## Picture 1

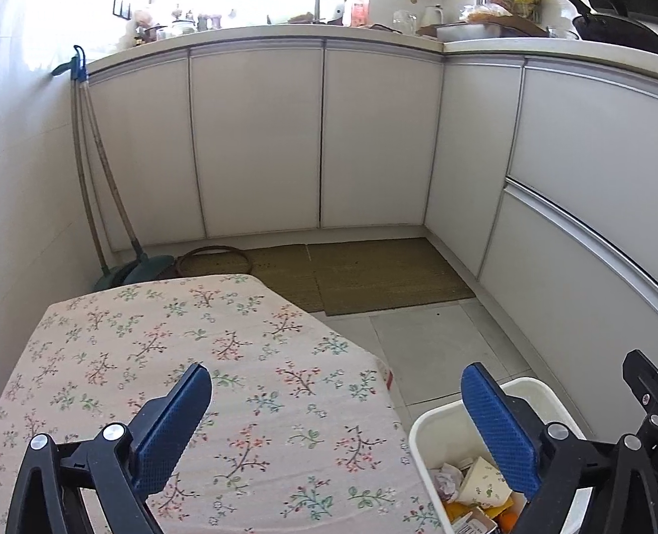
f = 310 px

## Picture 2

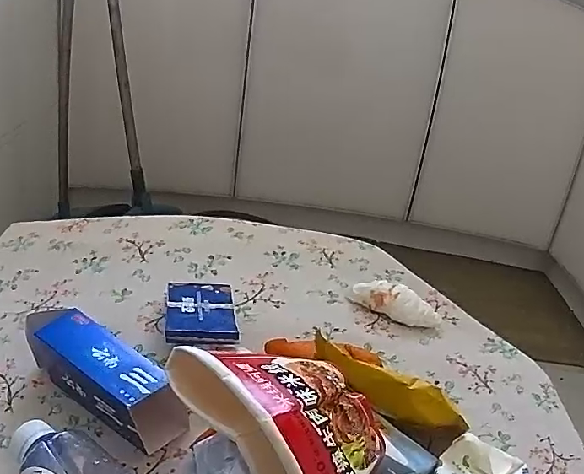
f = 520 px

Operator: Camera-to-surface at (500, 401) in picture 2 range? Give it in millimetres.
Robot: 421
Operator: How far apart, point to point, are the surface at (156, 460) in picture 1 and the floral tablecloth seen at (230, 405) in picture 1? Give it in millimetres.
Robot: 286
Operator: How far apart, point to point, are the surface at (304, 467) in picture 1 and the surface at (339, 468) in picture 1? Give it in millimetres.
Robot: 35
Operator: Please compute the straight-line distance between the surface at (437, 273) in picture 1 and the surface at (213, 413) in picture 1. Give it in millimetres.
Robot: 885
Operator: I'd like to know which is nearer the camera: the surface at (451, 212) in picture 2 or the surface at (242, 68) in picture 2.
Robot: surface at (242, 68) in picture 2
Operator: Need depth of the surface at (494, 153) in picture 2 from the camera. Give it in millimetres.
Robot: 1135
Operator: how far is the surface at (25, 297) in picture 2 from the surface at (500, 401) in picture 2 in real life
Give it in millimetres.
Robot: 450
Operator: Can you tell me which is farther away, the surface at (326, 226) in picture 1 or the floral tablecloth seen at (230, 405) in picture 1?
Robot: surface at (326, 226) in picture 1
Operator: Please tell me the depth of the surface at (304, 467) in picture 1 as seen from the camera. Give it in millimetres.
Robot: 259
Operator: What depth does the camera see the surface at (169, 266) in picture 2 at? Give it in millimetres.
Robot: 510
